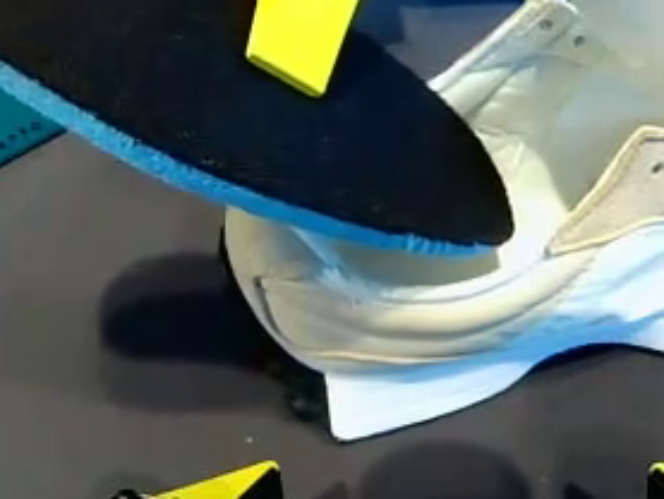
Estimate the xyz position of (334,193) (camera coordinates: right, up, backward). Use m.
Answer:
(0.000, 0.011, -0.100)

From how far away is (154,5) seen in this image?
0.314ft

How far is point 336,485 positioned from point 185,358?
9.4 cm

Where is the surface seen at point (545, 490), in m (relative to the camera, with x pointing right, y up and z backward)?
(0.078, -0.093, -0.166)

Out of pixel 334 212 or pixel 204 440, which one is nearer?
pixel 334 212

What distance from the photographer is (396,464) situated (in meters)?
0.186

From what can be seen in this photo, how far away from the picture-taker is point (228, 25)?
0.108m

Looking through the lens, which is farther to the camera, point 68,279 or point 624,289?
point 68,279

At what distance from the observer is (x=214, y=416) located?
0.214 metres

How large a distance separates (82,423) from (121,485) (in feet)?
0.134

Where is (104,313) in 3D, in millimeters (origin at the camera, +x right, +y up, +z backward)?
(-128, -32, -259)

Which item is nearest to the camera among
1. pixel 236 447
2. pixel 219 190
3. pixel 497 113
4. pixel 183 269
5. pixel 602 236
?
pixel 219 190

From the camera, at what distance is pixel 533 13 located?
0.471 ft

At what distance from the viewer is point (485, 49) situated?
0.511ft

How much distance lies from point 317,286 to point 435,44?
0.264 metres

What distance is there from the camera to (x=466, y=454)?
182 millimetres

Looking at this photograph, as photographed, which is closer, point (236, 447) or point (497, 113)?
point (497, 113)

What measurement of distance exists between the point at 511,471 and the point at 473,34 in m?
0.293

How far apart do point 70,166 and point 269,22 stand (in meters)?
0.296

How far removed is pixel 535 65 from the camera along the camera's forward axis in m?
0.160

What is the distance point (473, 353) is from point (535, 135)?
0.092 meters

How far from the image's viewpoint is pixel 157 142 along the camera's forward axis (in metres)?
0.080

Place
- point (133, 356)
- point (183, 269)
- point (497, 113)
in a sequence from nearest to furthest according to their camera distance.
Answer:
point (497, 113)
point (133, 356)
point (183, 269)
